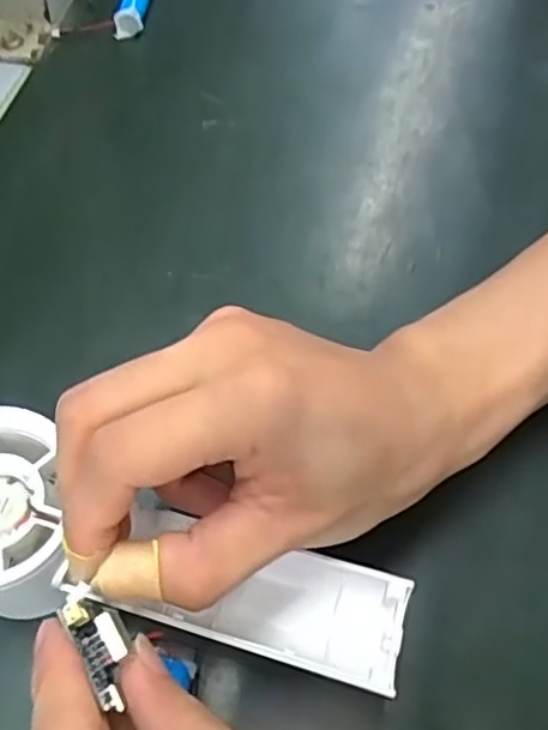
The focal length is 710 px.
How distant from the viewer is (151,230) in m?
0.333

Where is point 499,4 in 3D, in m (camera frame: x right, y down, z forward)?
(0.123, -0.200, 0.408)

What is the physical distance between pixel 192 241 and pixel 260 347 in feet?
0.486

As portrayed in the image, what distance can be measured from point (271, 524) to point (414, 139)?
0.780ft

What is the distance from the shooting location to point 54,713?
157 mm

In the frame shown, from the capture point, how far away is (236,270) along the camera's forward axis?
1.045 feet

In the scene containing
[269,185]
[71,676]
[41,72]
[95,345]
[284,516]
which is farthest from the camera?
[41,72]

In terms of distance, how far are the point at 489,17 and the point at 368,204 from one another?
6.04 inches

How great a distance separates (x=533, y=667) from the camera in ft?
0.803

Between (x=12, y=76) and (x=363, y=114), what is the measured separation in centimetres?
19.3

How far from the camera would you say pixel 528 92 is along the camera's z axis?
38.5cm

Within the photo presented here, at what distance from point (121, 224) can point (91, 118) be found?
7.7 centimetres

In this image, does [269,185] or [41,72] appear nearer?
[269,185]

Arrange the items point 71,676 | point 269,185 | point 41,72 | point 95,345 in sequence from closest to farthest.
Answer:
point 71,676, point 95,345, point 269,185, point 41,72

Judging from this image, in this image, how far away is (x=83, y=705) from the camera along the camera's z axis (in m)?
0.161

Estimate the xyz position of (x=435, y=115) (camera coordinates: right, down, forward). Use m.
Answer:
(0.081, -0.126, 0.371)

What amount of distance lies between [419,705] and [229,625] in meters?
0.071

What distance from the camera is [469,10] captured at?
41.0 centimetres

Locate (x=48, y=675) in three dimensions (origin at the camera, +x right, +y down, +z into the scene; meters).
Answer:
(-0.054, 0.075, 0.168)

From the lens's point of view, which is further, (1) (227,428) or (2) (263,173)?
(2) (263,173)

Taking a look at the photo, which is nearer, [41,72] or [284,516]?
[284,516]

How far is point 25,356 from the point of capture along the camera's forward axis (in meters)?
0.298

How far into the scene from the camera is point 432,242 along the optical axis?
1.064ft
